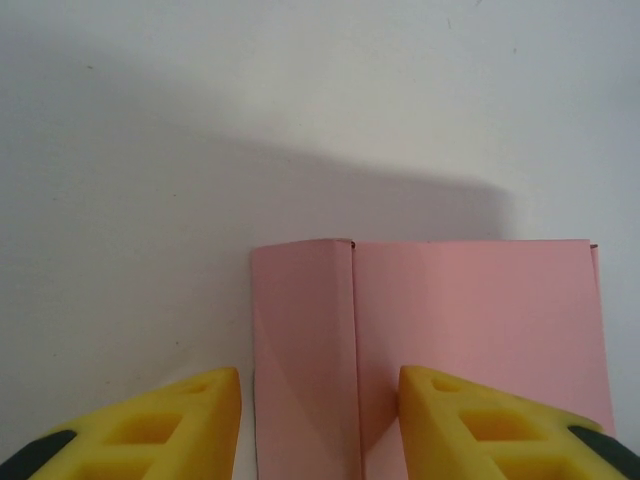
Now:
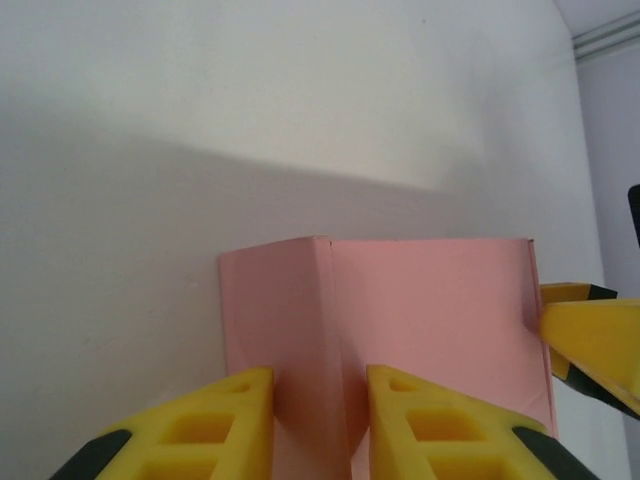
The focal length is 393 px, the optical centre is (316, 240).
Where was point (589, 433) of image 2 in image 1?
out of view
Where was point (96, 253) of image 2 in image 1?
[177, 268]
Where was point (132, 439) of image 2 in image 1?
on the gripper
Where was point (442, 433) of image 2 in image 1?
on the gripper
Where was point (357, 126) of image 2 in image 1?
[427, 155]
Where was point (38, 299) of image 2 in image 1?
[128, 305]
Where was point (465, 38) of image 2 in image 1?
[555, 61]
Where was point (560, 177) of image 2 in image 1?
out of view
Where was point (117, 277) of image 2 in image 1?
[192, 291]
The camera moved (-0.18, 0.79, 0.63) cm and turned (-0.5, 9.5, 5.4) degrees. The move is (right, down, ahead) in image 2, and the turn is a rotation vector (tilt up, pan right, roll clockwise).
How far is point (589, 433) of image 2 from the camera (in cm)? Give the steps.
Match in image 1: out of view, so can't triangulate
Estimated depth ≈ 39.8 cm
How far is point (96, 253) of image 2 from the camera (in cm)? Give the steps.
Match in image 1: (177, 268)
Lens distortion: small
Without the rotation = (177, 268) rotated by (0.5, -9.5, -5.4) degrees = (102, 284)
Parallax in y = 284 − 253 = 31 px
Pixels from centre = 284 − 240 = 44 px
Depth = (focal length × move down − pixels from centre × move ahead) ÷ parallax = (393 × 0.79 − 44 × 0.63) ÷ 31 = (310.47 − 27.72) ÷ 31 = 282.75 ÷ 31 = 9.1 cm
